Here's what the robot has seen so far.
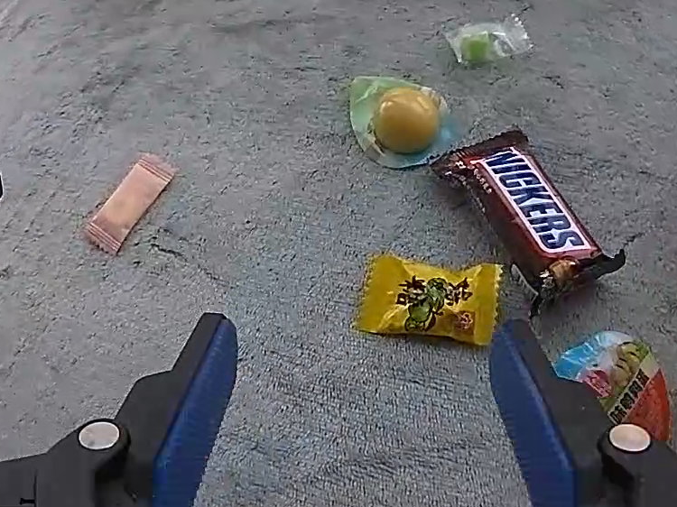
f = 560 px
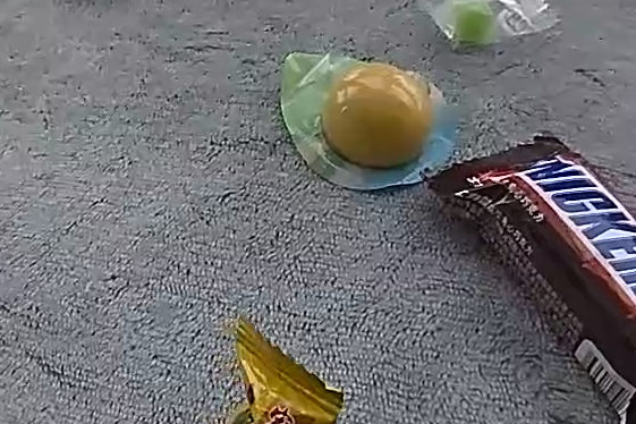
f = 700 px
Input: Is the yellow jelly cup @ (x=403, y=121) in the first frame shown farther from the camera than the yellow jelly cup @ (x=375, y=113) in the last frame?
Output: yes
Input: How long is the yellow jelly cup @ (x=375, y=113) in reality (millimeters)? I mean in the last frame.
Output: 47
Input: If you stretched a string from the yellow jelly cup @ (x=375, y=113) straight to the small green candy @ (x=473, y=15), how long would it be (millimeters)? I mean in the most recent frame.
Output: 58
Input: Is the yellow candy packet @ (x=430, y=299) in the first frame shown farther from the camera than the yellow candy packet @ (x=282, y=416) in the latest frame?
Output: yes
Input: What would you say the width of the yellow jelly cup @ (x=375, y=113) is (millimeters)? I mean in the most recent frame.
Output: 32
